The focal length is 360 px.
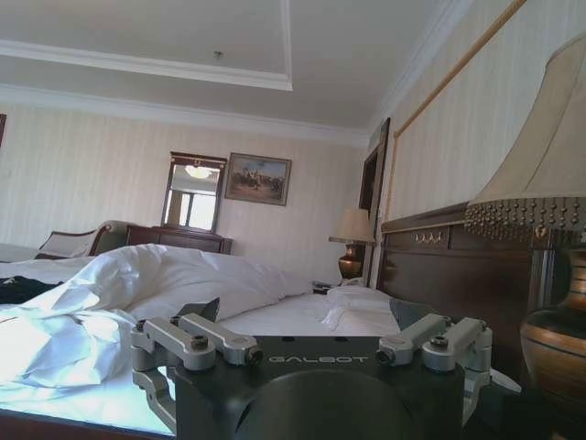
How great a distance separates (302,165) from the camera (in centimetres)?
457.4

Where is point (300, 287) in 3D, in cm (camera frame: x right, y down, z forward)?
(7.4, 41.9, 233.4)

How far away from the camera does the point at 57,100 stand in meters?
4.680

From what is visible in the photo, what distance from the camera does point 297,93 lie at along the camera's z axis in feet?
12.215

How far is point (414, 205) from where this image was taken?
228.2 cm

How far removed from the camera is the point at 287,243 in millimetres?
4513

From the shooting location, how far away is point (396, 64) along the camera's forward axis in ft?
9.640

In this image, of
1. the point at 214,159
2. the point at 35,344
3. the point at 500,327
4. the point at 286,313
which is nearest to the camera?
the point at 35,344

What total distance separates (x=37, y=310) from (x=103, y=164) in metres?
4.248

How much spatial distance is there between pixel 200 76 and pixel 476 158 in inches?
117.88

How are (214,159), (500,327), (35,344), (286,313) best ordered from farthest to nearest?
(214,159) > (286,313) > (500,327) > (35,344)

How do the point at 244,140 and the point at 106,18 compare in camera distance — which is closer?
the point at 106,18

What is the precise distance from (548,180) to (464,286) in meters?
1.004

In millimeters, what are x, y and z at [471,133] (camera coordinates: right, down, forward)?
(820, -404, 1610)

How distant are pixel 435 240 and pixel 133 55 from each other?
3.444 metres

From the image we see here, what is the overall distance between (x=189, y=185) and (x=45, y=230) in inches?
76.73

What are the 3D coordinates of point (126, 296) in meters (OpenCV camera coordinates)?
(-0.463, 0.210, 1.017)

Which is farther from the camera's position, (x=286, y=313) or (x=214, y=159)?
(x=214, y=159)

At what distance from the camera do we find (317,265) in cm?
448.6

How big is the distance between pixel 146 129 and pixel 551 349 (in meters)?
4.880

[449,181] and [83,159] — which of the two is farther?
[83,159]

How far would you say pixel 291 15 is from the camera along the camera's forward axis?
8.170ft

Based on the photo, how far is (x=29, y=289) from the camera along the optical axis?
117.8cm
